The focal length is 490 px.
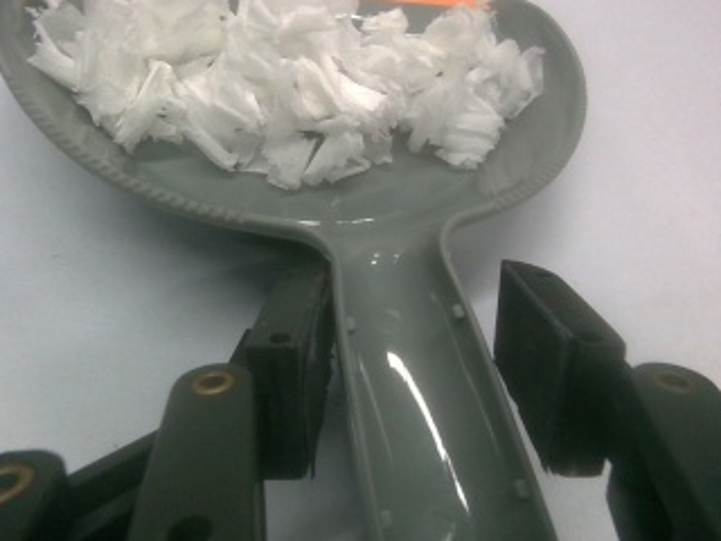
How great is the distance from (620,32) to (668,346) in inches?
6.71

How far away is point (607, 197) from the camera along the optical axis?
175 mm

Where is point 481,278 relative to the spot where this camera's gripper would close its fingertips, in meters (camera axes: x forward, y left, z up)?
(0.026, -0.023, 0.005)

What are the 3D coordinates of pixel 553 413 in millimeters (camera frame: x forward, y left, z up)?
(76, -30, -22)

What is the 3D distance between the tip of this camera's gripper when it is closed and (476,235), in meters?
0.050

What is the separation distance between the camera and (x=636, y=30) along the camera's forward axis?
0.240 m

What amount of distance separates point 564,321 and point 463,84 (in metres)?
0.088

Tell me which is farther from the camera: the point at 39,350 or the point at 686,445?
the point at 39,350

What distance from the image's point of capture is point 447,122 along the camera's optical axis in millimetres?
139

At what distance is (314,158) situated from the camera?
0.442ft

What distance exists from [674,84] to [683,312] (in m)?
0.126

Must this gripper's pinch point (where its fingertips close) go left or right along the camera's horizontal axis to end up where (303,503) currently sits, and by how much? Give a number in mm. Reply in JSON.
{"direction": "left", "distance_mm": 23}

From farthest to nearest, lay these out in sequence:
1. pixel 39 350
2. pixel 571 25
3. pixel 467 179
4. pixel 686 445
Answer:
pixel 571 25 > pixel 467 179 > pixel 39 350 > pixel 686 445

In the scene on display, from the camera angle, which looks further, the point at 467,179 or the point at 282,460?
the point at 467,179

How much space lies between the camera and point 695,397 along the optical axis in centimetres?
6.4

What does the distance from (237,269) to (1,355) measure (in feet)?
0.188

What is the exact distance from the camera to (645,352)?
14.3 centimetres

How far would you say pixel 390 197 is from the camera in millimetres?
134

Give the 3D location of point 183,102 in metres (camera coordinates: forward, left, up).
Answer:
(0.130, 0.047, 0.044)

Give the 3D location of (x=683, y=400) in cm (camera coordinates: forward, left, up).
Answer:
(6.4, -4.3, -1.7)

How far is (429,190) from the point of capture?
0.136 metres

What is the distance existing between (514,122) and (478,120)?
0.014m

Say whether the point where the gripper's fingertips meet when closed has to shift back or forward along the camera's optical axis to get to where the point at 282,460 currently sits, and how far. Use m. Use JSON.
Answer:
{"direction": "back", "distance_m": 0.043}

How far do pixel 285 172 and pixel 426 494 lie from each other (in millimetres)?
91

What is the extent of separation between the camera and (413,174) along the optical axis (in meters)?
0.140

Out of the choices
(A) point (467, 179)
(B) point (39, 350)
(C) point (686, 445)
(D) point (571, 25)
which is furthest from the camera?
(D) point (571, 25)

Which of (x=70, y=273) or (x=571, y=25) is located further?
(x=571, y=25)
